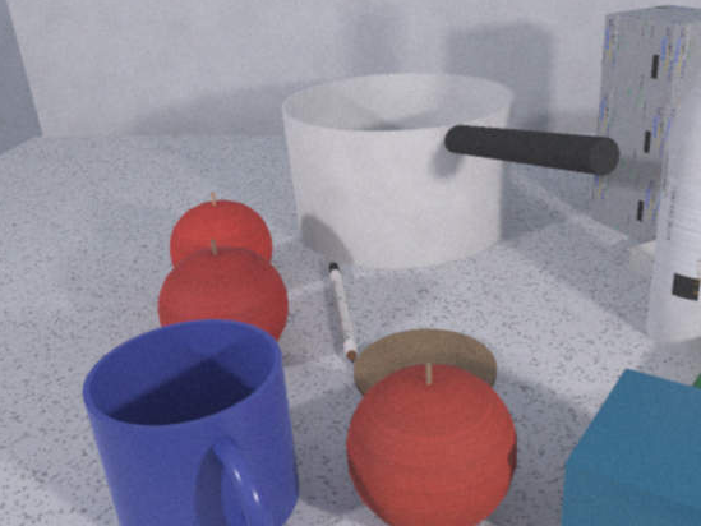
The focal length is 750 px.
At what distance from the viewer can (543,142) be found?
456 mm

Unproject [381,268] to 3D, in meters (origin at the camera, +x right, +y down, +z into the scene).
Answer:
(0.025, 0.005, 0.615)

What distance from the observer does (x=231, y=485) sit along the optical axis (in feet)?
1.112

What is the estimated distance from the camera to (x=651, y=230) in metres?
0.607

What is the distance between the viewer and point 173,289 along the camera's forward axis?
1.537 ft

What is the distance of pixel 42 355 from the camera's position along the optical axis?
1.757 ft

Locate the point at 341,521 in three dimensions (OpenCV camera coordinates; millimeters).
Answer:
(-4, 127, 370)

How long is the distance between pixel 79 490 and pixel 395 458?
18.7 cm

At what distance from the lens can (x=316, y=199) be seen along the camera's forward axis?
622 millimetres

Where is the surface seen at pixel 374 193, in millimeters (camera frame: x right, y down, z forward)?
(19, -54, 587)

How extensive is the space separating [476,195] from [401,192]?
0.065 metres

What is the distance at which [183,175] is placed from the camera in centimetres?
86.3

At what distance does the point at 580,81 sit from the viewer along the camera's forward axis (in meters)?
0.914

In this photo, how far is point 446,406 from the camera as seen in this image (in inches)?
12.86
